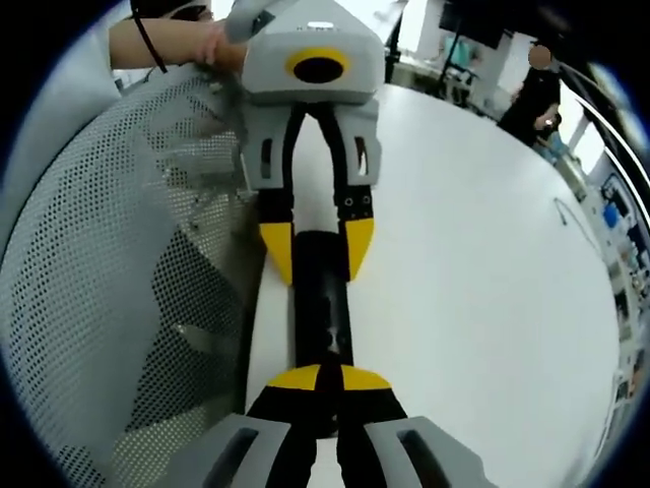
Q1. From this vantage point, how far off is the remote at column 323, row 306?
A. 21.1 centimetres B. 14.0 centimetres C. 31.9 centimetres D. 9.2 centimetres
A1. B. 14.0 centimetres

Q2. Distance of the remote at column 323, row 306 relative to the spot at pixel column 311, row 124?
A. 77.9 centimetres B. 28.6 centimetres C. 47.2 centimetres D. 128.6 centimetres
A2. B. 28.6 centimetres

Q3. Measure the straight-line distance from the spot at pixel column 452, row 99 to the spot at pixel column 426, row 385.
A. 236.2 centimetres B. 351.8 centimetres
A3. A. 236.2 centimetres

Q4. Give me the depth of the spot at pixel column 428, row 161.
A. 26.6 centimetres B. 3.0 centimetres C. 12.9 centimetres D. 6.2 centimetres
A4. A. 26.6 centimetres

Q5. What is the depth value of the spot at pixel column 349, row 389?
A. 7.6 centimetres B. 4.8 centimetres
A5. A. 7.6 centimetres

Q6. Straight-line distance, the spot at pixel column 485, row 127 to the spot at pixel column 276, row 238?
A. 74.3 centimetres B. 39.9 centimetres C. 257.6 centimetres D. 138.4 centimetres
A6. A. 74.3 centimetres

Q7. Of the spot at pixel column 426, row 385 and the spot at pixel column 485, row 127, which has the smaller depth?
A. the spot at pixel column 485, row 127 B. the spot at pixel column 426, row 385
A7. B. the spot at pixel column 426, row 385

